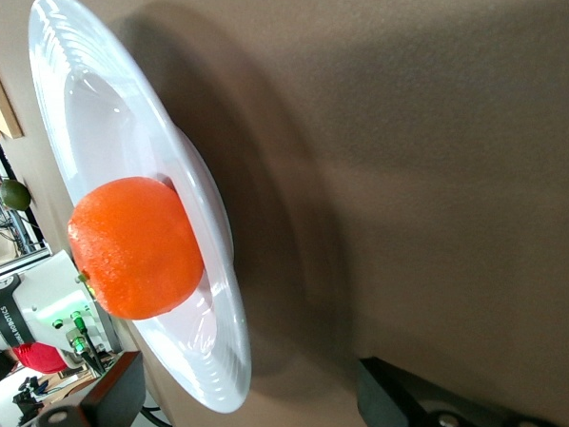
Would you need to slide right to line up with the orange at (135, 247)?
no
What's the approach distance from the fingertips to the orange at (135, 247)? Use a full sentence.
Along where the gripper points, the separation between its tips and the orange at (135, 247) is 11 mm.
